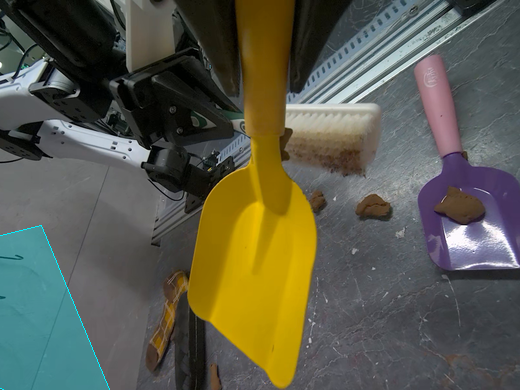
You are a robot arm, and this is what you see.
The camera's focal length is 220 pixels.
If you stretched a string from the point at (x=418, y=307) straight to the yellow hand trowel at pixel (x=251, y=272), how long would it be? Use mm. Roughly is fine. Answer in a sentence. Between the point at (x=418, y=307) and the yellow hand trowel at pixel (x=251, y=272), the distance is 182mm.
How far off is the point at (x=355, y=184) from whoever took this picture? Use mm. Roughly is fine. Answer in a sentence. In camera coordinates, the point at (x=355, y=184) has a depth of 279mm.
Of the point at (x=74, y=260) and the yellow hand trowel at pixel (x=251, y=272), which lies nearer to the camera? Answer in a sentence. Of the point at (x=74, y=260) and the yellow hand trowel at pixel (x=251, y=272), the one in front from the camera's view is the yellow hand trowel at pixel (x=251, y=272).
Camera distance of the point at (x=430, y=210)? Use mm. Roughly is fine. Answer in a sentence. From the viewpoint of this photo, the point at (x=430, y=210) is 208mm away.
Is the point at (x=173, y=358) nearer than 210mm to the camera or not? No.
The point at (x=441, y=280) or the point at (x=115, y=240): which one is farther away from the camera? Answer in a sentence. Comparing the point at (x=115, y=240) and the point at (x=441, y=280), the more distant object is the point at (x=115, y=240).
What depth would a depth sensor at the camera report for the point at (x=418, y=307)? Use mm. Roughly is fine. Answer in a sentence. From the viewpoint of this photo, the point at (x=418, y=307) is 195mm away.
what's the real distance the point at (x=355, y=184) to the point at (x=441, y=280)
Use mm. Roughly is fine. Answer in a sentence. The segment joining the point at (x=355, y=184) and the point at (x=441, y=280) has a length of 128mm.
